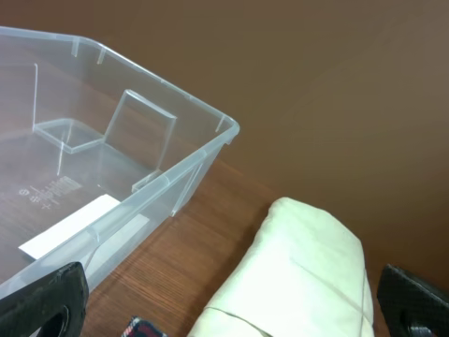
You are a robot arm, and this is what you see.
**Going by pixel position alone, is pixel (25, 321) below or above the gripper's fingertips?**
below

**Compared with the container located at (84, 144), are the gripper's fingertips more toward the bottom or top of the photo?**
bottom

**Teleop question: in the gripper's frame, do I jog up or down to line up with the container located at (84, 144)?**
down

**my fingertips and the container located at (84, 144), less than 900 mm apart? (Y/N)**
Y

